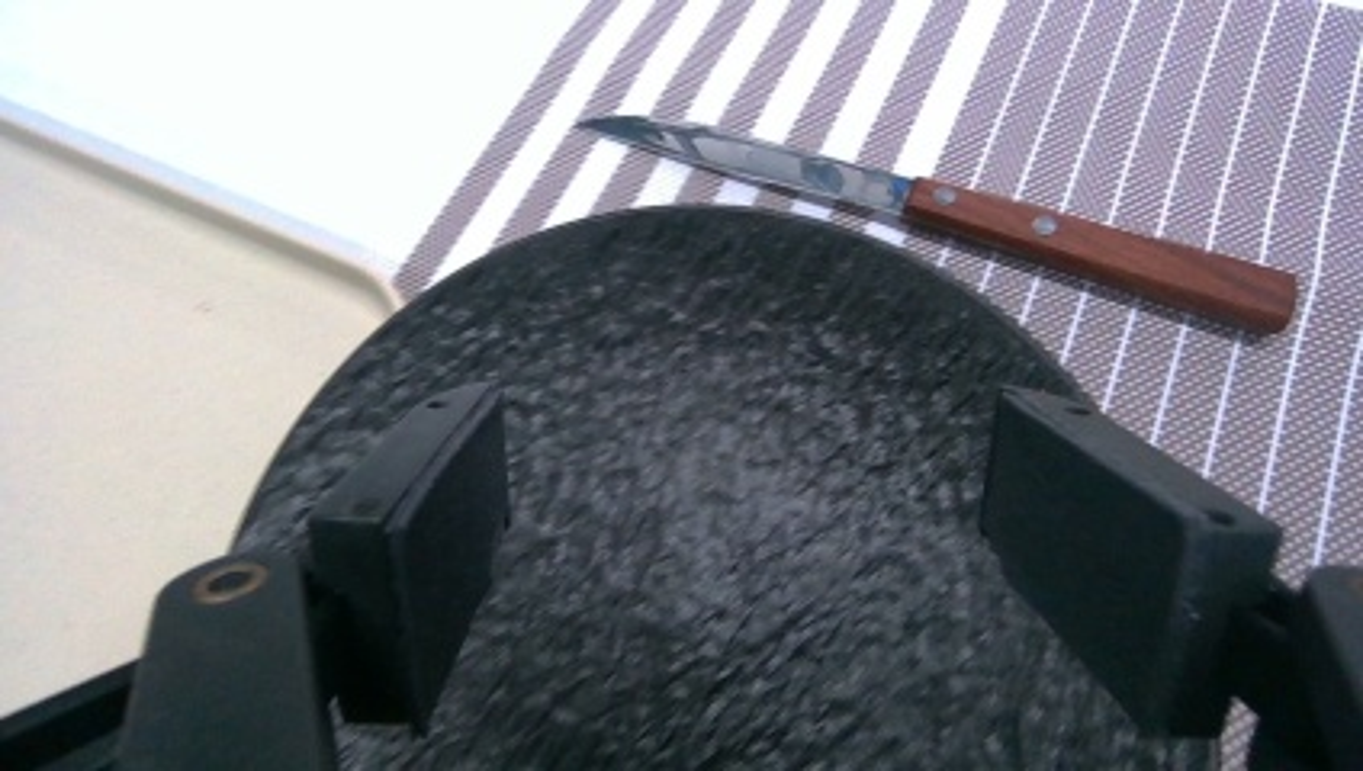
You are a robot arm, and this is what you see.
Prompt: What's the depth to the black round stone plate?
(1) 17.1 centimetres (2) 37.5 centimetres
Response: 1

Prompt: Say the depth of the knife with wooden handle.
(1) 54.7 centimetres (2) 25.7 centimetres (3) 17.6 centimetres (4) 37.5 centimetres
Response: 3

